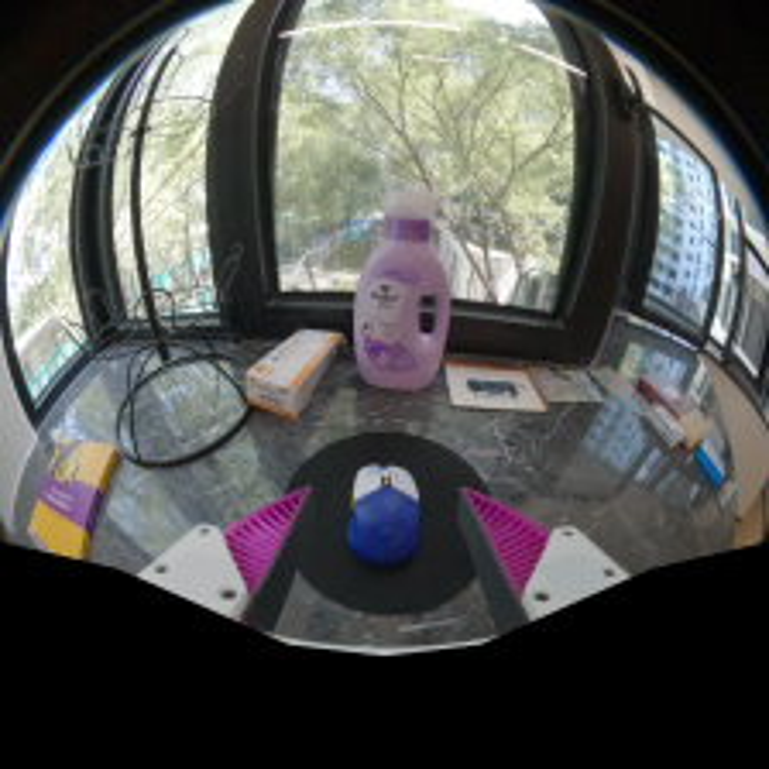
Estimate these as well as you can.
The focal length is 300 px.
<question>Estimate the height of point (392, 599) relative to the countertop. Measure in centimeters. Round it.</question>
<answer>0 cm</answer>
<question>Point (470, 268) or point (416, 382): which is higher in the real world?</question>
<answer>point (470, 268)</answer>
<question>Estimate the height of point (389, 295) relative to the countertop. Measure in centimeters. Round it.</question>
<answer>14 cm</answer>
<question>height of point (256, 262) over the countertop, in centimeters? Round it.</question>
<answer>16 cm</answer>
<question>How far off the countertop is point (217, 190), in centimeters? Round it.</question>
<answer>30 cm</answer>
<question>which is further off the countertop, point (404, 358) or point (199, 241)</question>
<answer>point (199, 241)</answer>
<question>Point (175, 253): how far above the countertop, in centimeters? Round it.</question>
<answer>19 cm</answer>
